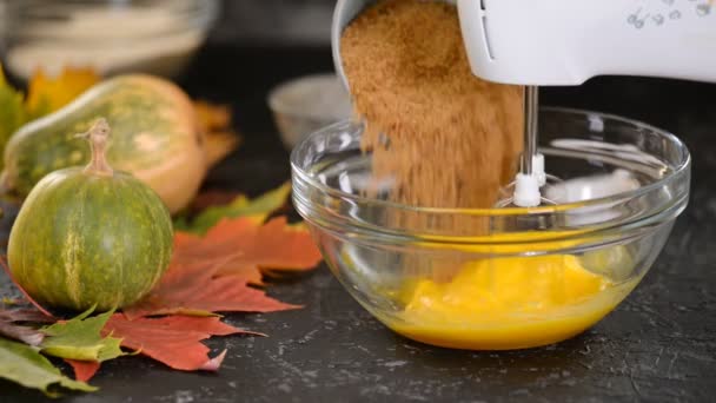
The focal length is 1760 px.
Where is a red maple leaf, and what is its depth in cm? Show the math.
Location: (164, 342)
Opposite edges: (67, 361), (263, 335)
Span in pixels = √((263 − 67)² + (361 − 335)²) = 198 px
True span ≈ 10.5 cm
Depth = focal length × true span ÷ span in pixels = 1760 × 10.5 ÷ 198 = 93.3 cm
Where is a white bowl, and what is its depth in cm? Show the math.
Location: (307, 106)
Opposite edges: (274, 120), (345, 91)
Span in pixels = √((345 − 274)² + (120 − 91)²) = 77 px
True span ≈ 5.6 cm
Depth = focal length × true span ÷ span in pixels = 1760 × 5.6 ÷ 77 = 128.0 cm
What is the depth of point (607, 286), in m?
0.923
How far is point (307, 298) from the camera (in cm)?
102.5
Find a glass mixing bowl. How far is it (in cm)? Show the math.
Location: (499, 246)
Opposite edges: (323, 253), (683, 207)
Span in pixels = √((683 − 323)² + (253 − 207)²) = 363 px
True span ≈ 18.9 cm
Depth = focal length × true span ÷ span in pixels = 1760 × 18.9 ÷ 363 = 91.6 cm
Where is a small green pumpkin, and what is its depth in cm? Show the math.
Location: (91, 235)
Opposite edges: (30, 294), (145, 185)
Span in pixels = √((145 − 30)² + (294 − 185)²) = 158 px
True span ≈ 8.6 cm
Depth = focal length × true span ÷ span in pixels = 1760 × 8.6 ÷ 158 = 95.8 cm
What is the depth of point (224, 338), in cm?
96.2
